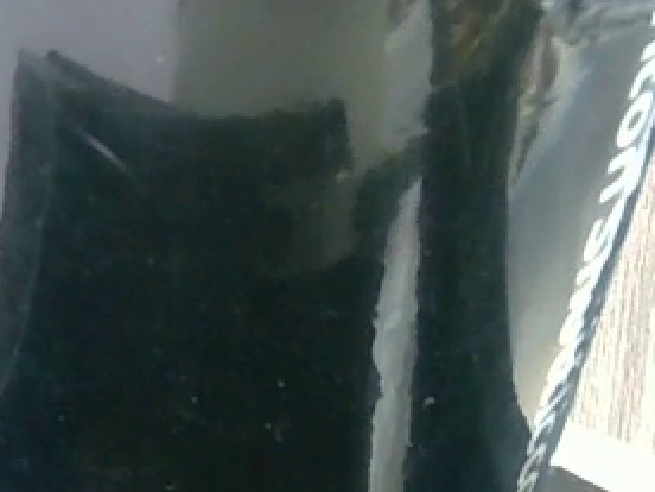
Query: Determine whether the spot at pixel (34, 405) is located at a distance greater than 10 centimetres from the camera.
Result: No
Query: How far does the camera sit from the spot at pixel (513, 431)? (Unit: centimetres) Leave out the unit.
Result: 7.4
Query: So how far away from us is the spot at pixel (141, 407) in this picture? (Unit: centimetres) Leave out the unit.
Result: 6.3
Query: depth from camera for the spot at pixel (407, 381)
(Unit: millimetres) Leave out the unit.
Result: 65
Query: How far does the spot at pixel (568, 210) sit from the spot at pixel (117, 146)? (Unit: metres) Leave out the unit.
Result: 0.031
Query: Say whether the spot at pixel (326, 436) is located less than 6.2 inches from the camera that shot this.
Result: Yes
